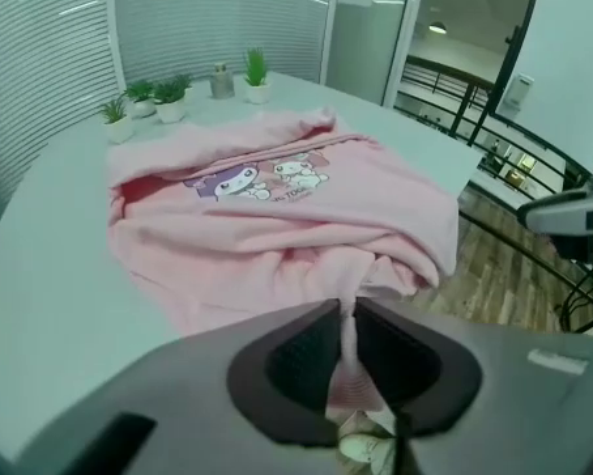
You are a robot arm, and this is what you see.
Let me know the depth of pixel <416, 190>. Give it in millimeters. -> 220 mm
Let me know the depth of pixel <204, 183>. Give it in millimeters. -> 238 mm
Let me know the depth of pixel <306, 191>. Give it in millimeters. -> 222 mm
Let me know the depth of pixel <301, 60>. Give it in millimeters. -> 899 mm
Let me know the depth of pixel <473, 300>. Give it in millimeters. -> 829 mm
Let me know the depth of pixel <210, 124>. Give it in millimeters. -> 364 mm
